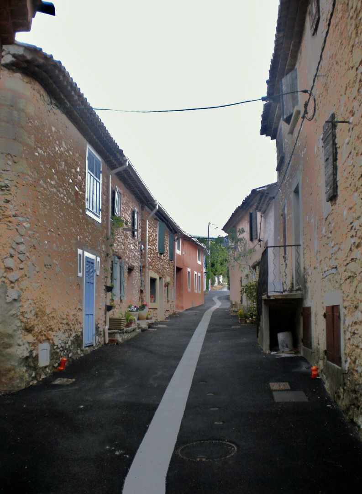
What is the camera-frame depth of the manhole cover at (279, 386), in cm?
629.3
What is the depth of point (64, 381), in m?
7.168
